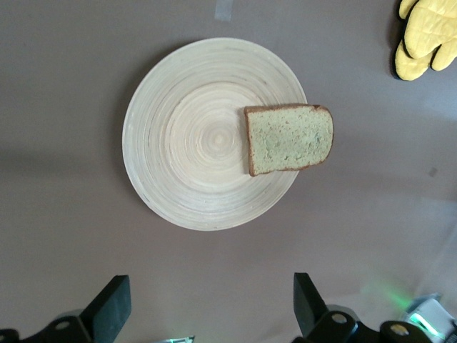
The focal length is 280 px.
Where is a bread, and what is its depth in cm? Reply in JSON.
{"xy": [290, 139], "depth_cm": 45.0}
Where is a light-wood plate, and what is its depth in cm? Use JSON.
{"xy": [183, 135], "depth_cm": 42.3}
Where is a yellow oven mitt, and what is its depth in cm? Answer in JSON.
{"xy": [427, 36], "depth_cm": 49.6}
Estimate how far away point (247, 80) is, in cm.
41.8
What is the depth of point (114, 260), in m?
0.470
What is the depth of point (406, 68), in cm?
53.2
